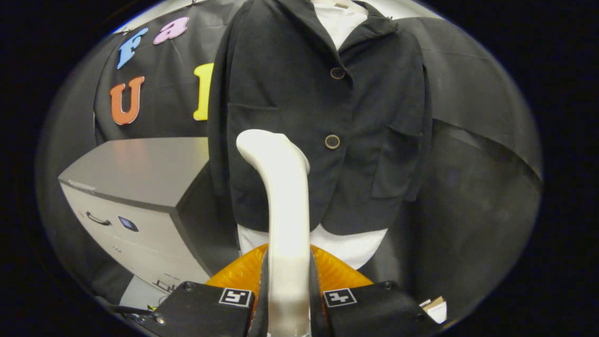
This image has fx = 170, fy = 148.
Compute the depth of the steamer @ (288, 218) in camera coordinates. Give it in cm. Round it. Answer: 11 cm
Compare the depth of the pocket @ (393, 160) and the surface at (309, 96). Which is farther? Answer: the pocket @ (393, 160)
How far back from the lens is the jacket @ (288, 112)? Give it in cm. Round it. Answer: 23 cm
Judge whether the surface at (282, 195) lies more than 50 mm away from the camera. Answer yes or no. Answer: yes
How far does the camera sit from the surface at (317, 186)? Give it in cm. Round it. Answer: 27 cm
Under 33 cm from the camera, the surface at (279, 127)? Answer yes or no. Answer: yes
